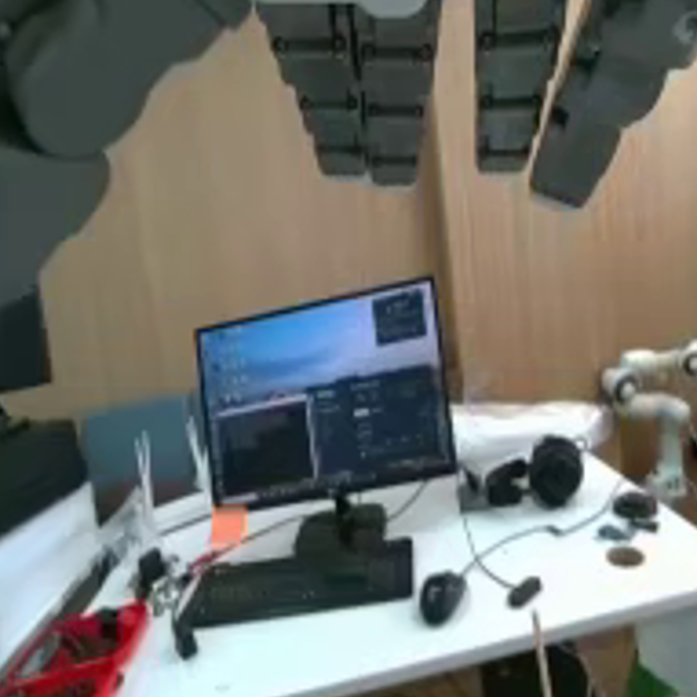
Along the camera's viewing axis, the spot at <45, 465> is 121 cm out.
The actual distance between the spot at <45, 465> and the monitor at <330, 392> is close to 71 cm.
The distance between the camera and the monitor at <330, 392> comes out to 110 cm.
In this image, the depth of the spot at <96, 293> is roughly 287 cm.
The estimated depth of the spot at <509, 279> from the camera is 257 cm.
